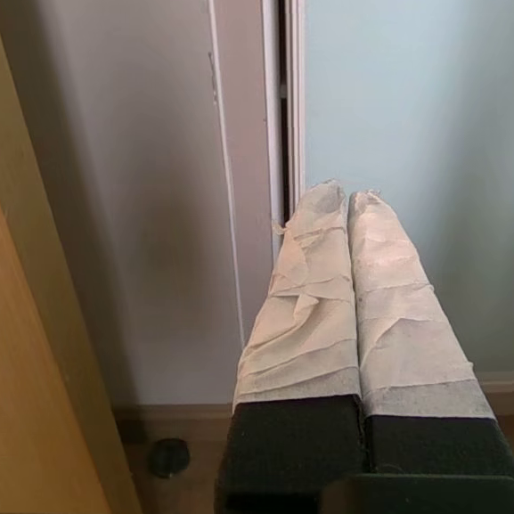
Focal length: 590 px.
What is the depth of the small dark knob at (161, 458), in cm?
84.7
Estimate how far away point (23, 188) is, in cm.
31.1
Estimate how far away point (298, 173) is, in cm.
66.9
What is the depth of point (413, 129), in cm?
64.6
